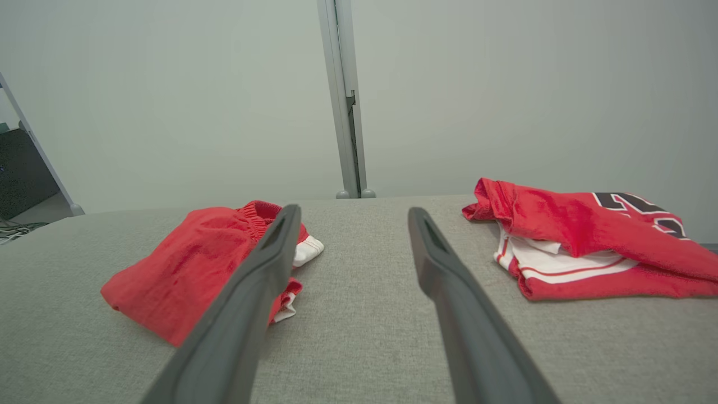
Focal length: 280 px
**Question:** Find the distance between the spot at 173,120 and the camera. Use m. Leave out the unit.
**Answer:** 0.746

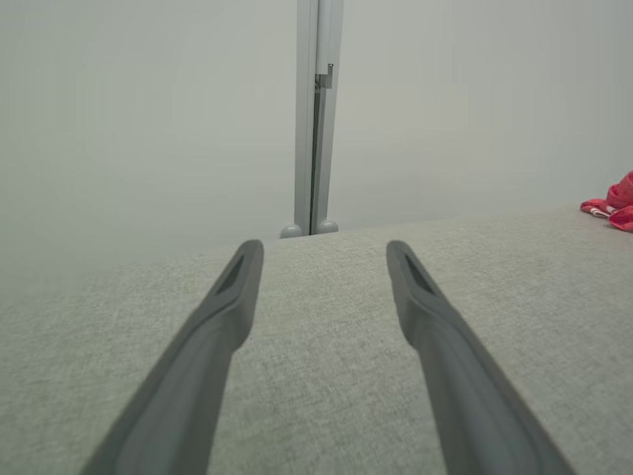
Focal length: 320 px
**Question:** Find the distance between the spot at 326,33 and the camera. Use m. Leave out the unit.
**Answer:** 0.458

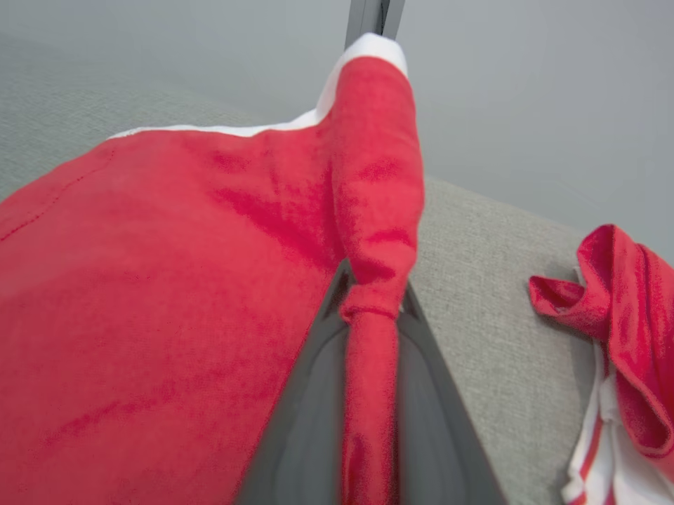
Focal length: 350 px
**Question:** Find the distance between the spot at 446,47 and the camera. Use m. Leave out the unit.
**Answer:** 0.422

